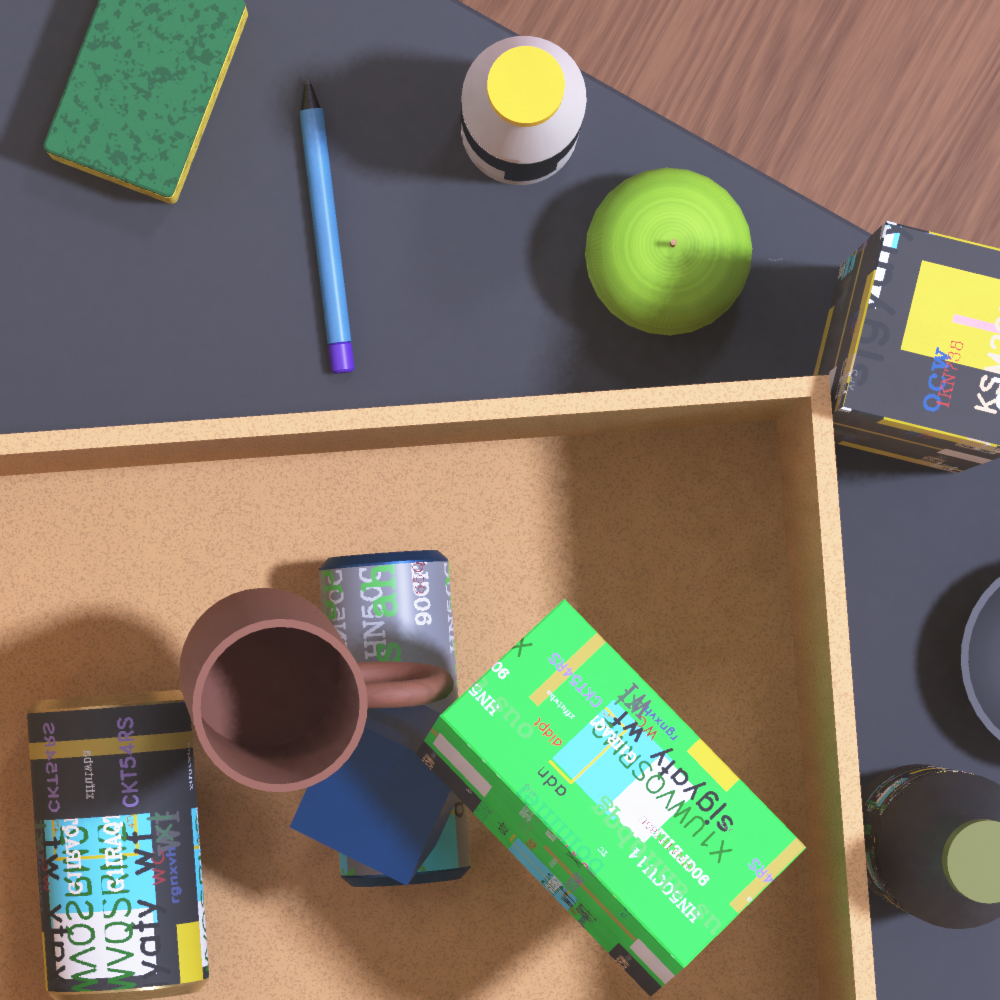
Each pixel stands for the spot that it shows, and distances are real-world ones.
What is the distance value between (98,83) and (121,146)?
2.8 cm

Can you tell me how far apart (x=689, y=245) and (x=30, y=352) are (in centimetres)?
28.0

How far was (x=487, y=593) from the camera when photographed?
182.7 cm

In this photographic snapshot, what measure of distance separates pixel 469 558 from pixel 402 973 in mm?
174

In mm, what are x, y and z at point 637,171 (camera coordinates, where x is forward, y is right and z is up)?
(1838, 57, 137)

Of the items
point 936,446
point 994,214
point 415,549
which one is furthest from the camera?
point 994,214

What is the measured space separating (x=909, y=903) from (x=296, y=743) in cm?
24.5

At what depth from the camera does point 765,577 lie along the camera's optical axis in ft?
6.001

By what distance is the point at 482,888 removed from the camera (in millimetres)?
1823

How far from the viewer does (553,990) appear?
5.977ft

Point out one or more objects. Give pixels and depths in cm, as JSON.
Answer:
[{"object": "bottle", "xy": [934, 844], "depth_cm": 164.1}, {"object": "sponge", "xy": [145, 90], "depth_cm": 180.3}]

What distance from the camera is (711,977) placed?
5.981ft

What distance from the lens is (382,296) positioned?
1.834 metres

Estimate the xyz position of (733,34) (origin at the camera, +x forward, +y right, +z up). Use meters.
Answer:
(2.444, 0.129, 0.258)

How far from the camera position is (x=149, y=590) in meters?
1.825

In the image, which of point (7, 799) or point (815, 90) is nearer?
point (7, 799)

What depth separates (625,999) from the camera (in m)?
1.822

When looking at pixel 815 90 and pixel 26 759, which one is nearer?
pixel 26 759
